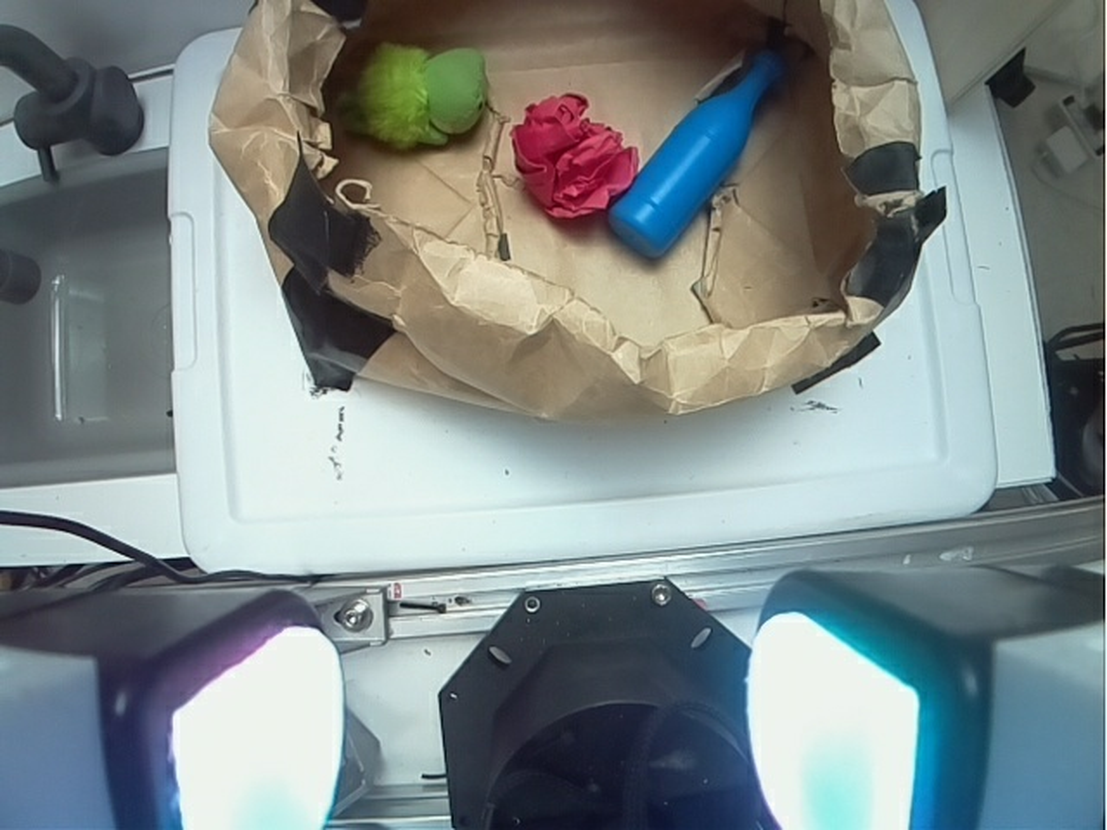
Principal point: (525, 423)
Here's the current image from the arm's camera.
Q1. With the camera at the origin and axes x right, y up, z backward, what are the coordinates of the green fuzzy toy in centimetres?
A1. -5.0, 15.4, -25.9

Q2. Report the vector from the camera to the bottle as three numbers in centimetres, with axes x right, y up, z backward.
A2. 8.0, 12.3, -26.0

